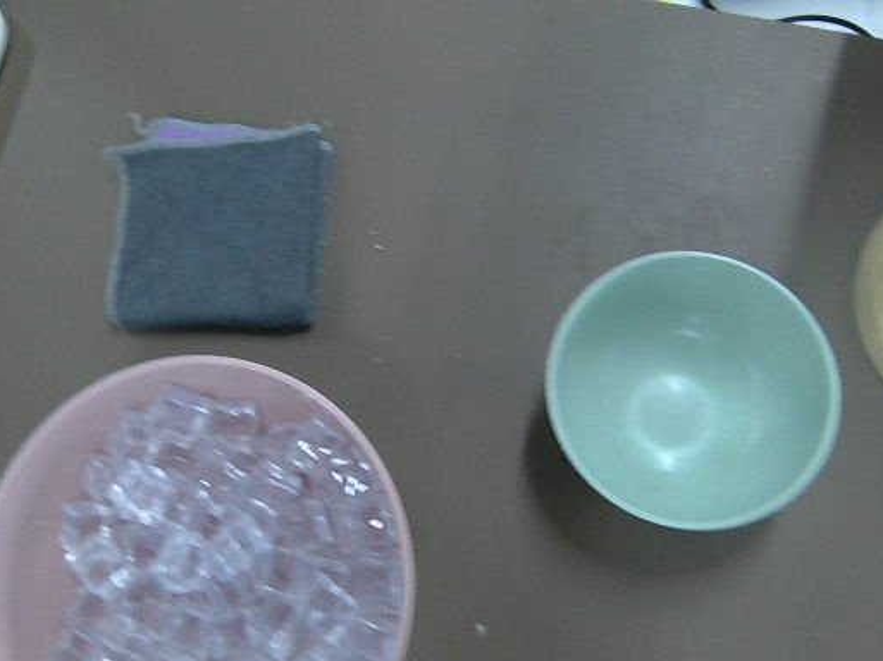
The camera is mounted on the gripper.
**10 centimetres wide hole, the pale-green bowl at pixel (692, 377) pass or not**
no

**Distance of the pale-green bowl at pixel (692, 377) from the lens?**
42.3 centimetres

